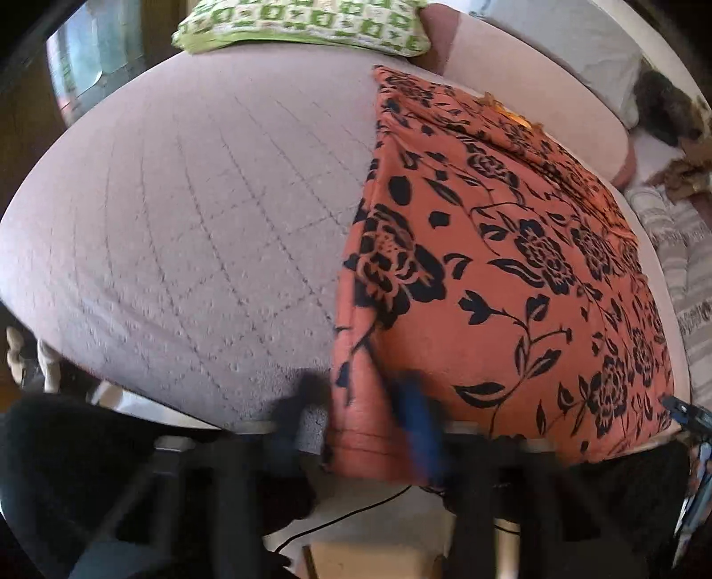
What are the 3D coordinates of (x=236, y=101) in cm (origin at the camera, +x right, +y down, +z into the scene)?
(-12.2, -21.0, 20.3)

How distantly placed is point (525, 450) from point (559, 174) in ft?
1.263

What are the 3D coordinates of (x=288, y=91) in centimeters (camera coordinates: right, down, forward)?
(-7.4, -23.5, 22.6)

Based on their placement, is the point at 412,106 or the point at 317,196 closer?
the point at 317,196

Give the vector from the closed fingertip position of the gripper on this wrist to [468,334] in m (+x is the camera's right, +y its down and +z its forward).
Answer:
(0.062, -0.019, 0.008)

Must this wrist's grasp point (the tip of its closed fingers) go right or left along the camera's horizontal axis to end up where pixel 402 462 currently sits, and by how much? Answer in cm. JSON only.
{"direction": "right", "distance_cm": 1.9}

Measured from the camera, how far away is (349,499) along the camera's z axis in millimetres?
100

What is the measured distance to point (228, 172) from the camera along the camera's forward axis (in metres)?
0.156

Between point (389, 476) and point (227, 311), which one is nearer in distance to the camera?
point (389, 476)

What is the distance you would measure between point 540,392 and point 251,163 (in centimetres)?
24.4

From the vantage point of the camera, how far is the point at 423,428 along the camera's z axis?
0.271ft

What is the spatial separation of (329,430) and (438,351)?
0.216 feet

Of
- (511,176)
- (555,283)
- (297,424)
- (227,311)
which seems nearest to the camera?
(297,424)

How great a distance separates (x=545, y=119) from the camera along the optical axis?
0.461 metres

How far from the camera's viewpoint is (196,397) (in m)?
0.102

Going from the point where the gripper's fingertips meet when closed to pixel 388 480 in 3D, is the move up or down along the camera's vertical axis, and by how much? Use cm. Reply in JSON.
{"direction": "down", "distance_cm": 3.6}

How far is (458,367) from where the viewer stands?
0.432ft

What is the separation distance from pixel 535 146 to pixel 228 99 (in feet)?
1.326

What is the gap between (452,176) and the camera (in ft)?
0.633

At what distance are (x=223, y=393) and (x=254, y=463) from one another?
0.055 m

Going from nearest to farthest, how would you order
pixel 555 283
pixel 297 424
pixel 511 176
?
pixel 297 424
pixel 555 283
pixel 511 176

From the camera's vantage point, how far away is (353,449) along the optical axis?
0.325ft

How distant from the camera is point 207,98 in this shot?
20.3 centimetres

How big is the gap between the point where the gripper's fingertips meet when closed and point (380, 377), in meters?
0.022

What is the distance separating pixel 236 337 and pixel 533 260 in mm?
204

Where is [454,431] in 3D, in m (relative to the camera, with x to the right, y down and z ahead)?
(0.032, 0.040, 0.078)

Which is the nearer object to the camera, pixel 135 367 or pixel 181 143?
pixel 135 367
